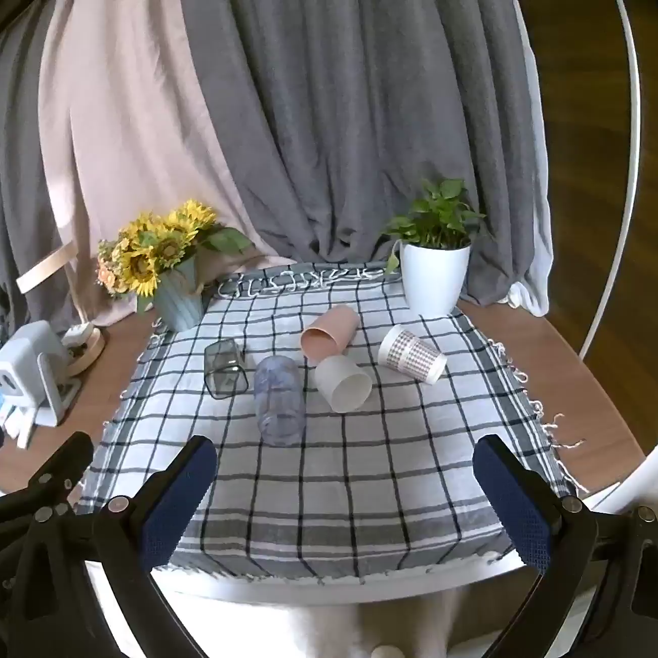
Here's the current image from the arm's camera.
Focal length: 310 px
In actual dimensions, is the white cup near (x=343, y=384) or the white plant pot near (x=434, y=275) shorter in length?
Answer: the white cup
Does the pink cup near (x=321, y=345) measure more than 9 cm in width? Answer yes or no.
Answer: no
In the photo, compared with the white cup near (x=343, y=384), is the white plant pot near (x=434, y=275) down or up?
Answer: up
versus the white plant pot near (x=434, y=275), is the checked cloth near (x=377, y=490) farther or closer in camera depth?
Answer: closer
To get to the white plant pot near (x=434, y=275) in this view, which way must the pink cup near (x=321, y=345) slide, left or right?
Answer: right
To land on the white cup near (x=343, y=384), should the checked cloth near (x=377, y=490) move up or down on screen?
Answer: up
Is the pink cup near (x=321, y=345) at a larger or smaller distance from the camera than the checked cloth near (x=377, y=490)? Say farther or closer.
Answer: farther
